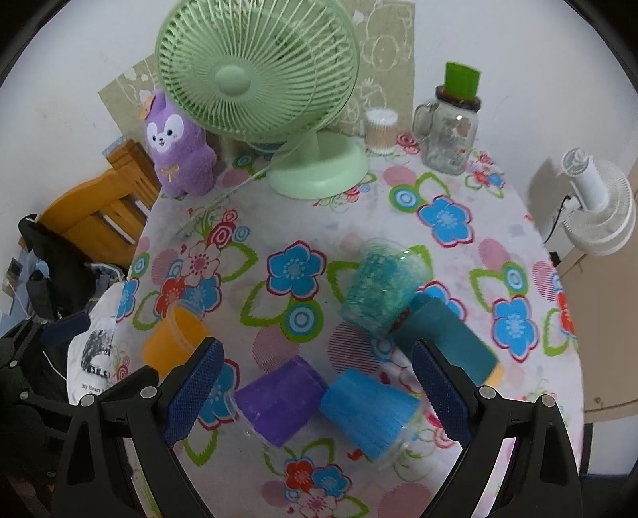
Could you check which is nearer to the camera, the teal cup at <450, 342> or point <264, 180>? Answer in JSON. -> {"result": "teal cup at <450, 342>"}
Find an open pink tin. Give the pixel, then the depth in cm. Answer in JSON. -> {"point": null, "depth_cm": null}
For this image, determine the depth of point <480, 280>. Give it in cm. Answer in JSON. -> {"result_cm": 26}
Find an orange cup. Give the pixel, then the depth in cm. Answer in JSON. -> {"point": [175, 338], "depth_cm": 22}
The blue cup at <367, 410> vs point <212, 357>: is the first one nearer the camera? Answer in JSON. -> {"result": false}
Determine the distance from point <173, 215> to point <310, 384>. Give it in cm. Answer in JSON. -> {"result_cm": 39}
